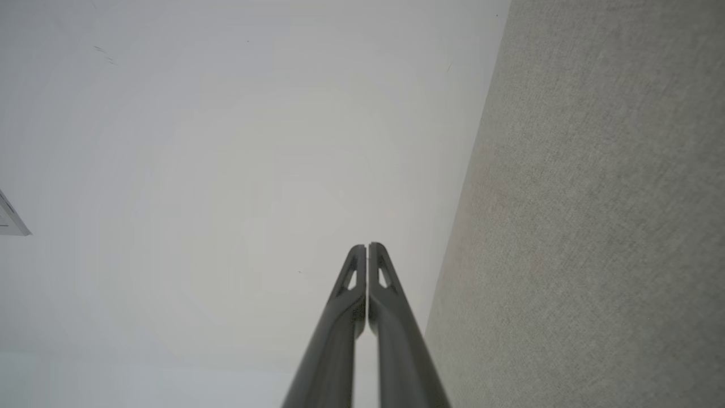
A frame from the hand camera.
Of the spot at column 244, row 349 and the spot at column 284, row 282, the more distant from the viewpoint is the spot at column 244, row 349.
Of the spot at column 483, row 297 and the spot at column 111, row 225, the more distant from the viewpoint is the spot at column 111, row 225.
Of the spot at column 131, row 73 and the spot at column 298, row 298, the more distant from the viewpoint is the spot at column 298, row 298.
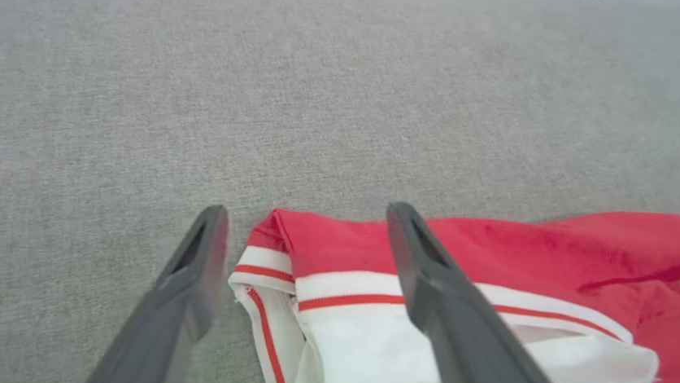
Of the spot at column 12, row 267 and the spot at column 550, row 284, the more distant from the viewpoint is the spot at column 550, row 284.
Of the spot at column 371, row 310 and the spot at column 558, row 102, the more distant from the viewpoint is the spot at column 558, row 102.
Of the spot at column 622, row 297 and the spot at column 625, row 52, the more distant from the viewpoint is the spot at column 625, row 52.
